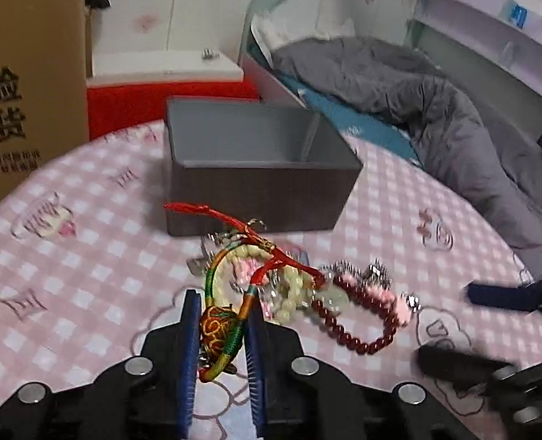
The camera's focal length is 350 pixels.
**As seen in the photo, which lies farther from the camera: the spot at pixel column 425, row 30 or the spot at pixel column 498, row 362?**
the spot at pixel column 425, row 30

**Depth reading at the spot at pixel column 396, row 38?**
195.7 centimetres

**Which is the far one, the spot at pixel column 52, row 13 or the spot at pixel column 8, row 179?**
the spot at pixel column 8, row 179

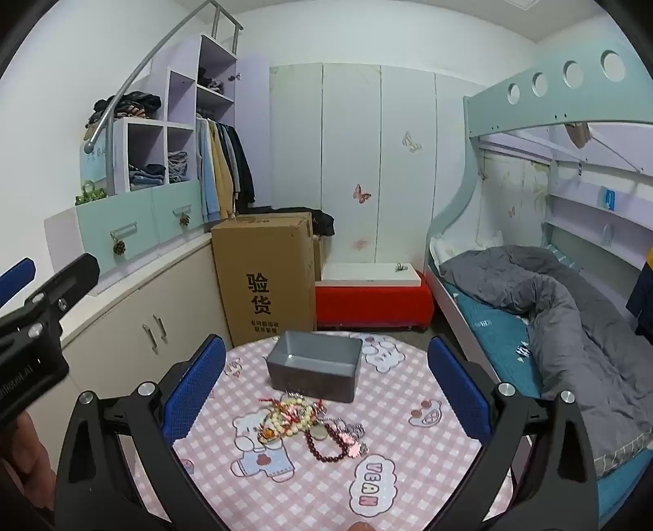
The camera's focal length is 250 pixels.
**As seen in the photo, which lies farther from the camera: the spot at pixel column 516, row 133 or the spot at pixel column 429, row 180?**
the spot at pixel column 429, row 180

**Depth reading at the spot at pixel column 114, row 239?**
62.9 centimetres

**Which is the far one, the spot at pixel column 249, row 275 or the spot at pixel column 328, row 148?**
the spot at pixel column 328, row 148

